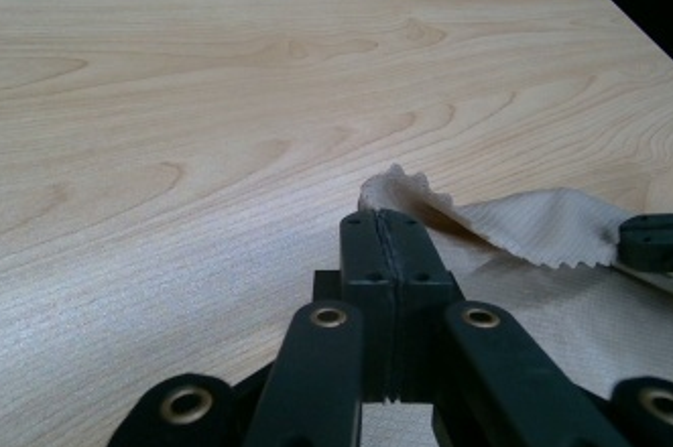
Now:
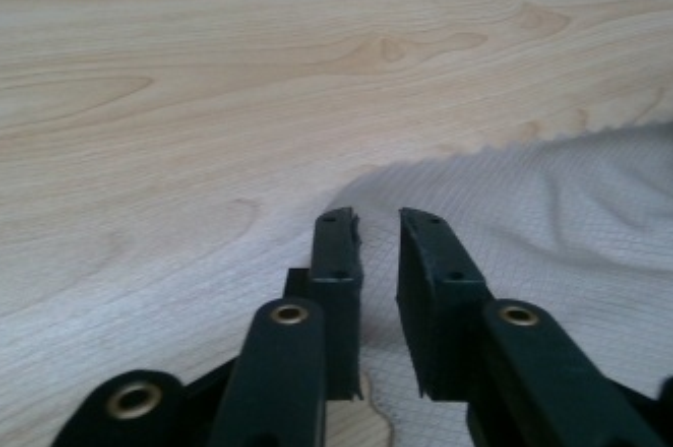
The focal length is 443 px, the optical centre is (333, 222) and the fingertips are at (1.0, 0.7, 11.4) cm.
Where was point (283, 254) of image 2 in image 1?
[205, 205]
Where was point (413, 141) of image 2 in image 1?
[313, 122]
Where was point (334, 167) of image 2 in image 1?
[246, 141]
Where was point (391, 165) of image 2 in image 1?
[294, 141]
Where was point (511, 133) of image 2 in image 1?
[393, 120]
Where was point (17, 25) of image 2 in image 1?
out of view
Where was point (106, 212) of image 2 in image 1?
[50, 168]
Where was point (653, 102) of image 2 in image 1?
[506, 102]
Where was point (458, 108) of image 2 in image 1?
[351, 99]
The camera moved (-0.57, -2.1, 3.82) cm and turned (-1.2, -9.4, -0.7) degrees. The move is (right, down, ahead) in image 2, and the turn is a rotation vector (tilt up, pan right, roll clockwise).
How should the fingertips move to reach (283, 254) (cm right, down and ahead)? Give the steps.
Match in image 1: (205, 205)
Lens distortion: small
Corrected for the turn = (205, 205) rotated by (1.2, 9.4, 0.7) degrees = (281, 195)
Parallax in y = 195 - 254 = -59 px
Pixels from centre = 195 - 222 = -27 px
Depth = (focal length * move down - pixels from centre * move ahead) / parallax = (443 * (-2.1) - (-27) * 3.82) / (-59) = (-930.3 - (-103.14)) / (-59) = -827.16 / (-59) = 14.0 cm
Right of the camera = (x - centre x) * depth / focal length = (283 - 333) * 14.0 / 443 = -1.6 cm
Down from the camera = (y - centre y) * depth / focal length = (254 - 222) * 14.0 / 443 = 1.0 cm
Offset = (right, down, depth) - fingertips = (-1.6, 1.0, 14.0) - (1.0, 0.7, 11.4) = (-2.6, 0.3, 2.6) cm
Between the fingers? no
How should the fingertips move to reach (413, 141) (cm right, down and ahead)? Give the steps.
Match in image 1: (313, 122)
Lens distortion: small
Corrected for the turn = (313, 122) rotated by (1.2, 9.4, 0.7) degrees = (387, 112)
Parallax in y = 112 - 141 = -29 px
Pixels from centre = 112 - 222 = -110 px
Depth = (focal length * move down - pixels from centre * move ahead) / parallax = (443 * (-2.1) - (-110) * 3.82) / (-29) = (-930.3 - (-420.2)) / (-29) = -510.1 / (-29) = 17.6 cm
Right of the camera = (x - centre x) * depth / focal length = (413 - 333) * 17.6 / 443 = 3.2 cm
Down from the camera = (y - centre y) * depth / focal length = (141 - 222) * 17.6 / 443 = -3.2 cm
Offset = (right, down, depth) - fingertips = (3.2, -3.2, 17.6) - (1.0, 0.7, 11.4) = (2.2, -3.9, 6.2) cm
Between the fingers? no
